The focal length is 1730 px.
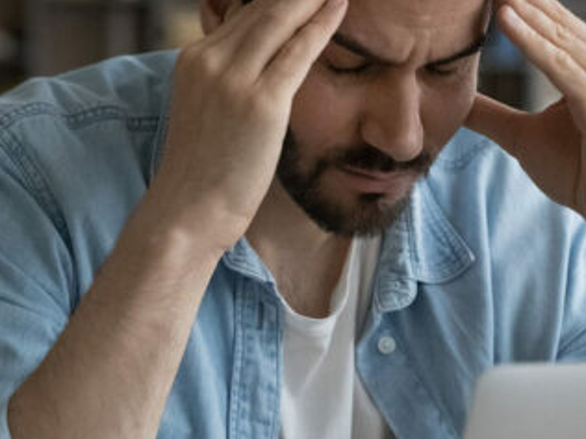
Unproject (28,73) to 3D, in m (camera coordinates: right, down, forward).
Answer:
(-0.79, -0.44, 5.17)

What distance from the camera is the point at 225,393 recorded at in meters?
1.40

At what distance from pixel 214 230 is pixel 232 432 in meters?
0.23

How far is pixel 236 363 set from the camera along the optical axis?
140cm

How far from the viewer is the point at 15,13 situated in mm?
5355

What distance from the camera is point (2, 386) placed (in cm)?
121

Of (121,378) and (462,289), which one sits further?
(462,289)

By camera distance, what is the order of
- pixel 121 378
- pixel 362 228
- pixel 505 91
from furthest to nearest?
pixel 505 91 → pixel 362 228 → pixel 121 378

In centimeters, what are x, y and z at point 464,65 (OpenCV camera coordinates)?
(14, -12, 138)

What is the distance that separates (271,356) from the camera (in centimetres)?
142

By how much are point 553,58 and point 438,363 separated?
295 mm

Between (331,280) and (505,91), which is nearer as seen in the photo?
(331,280)

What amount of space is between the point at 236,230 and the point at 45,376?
0.17 metres

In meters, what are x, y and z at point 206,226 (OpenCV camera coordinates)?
(-0.06, 0.01, 1.21)

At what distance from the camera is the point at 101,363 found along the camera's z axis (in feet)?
3.83

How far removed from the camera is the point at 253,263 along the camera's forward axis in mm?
1425

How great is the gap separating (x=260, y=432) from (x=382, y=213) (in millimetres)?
207

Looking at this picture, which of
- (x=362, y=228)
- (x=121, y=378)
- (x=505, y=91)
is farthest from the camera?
(x=505, y=91)

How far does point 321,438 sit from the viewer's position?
142 cm

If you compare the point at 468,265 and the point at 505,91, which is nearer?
the point at 468,265

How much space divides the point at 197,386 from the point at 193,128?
0.25 metres

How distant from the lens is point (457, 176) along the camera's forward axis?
1.60 m

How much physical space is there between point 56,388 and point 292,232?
40cm
